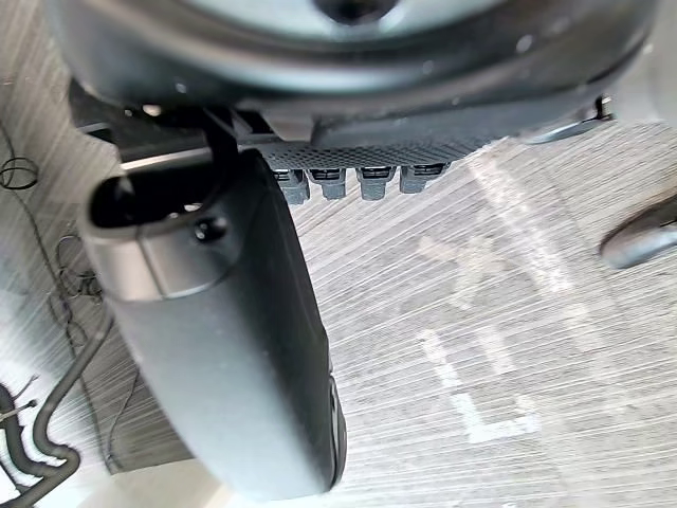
* **the point at column 403, row 133 z distance from camera:** 2.4 inches
* **the point at column 452, row 479 distance from lens:** 32.1 inches
* **farther from viewpoint the point at column 78, row 159 vs the point at column 480, row 315:** the point at column 78, row 159
* **Euclidean the point at column 417, row 309–the point at column 480, row 315:** 5.1 inches
* **sensor-to-point at column 391, row 202 distance:** 25.9 inches
